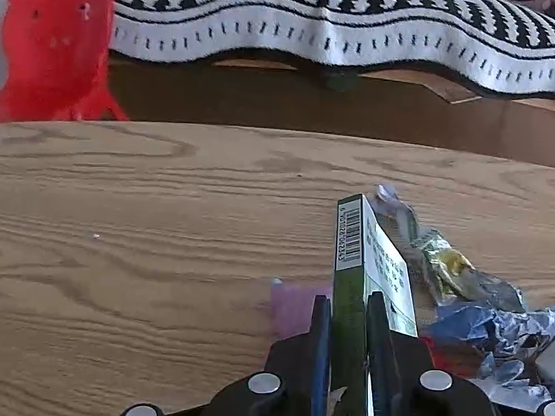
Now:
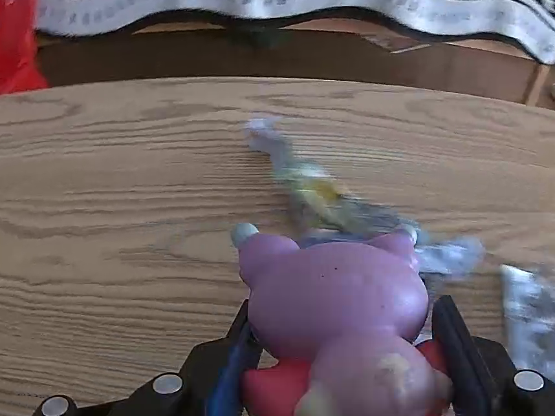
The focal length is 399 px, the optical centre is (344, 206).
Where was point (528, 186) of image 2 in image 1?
out of view
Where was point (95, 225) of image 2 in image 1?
[227, 275]
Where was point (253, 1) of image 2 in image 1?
[332, 47]
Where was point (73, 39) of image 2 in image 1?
[147, 63]
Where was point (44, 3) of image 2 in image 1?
[118, 24]
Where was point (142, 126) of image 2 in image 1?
[262, 178]
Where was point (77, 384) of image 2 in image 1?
out of view
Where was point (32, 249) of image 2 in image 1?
[157, 292]
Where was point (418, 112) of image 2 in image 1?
[510, 184]
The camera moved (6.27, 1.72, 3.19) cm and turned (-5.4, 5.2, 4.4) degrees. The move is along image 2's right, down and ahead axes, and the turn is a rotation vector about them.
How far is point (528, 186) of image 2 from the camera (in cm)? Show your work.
Match in image 1: out of view, so can't triangulate
Depth by eye ≈ 31.9 cm
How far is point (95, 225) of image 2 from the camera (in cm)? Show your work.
Match in image 1: (227, 275)
Lens distortion: too large to triangulate
Depth by eye ≈ 22.4 cm
